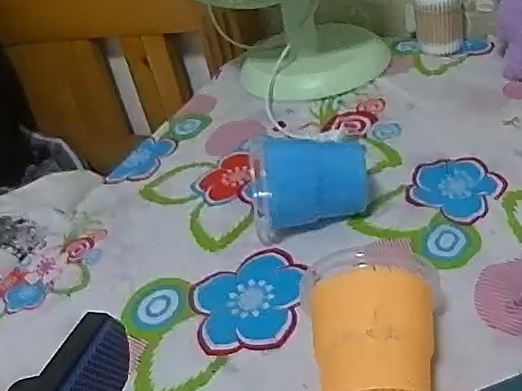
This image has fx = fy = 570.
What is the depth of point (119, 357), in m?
0.109
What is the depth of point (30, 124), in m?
1.019
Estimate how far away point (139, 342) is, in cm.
34.6
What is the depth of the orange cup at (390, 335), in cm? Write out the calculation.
Actual size ≈ 6.0 cm
Endpoints: (313, 347), (433, 329)
Apparent size = sqrt((433 - 313)^2 + (347 - 329)^2) = 121 px
Distance from the camera = focal length * actual size / apparent size = 570 * 6.0 / 121 = 28.3 cm
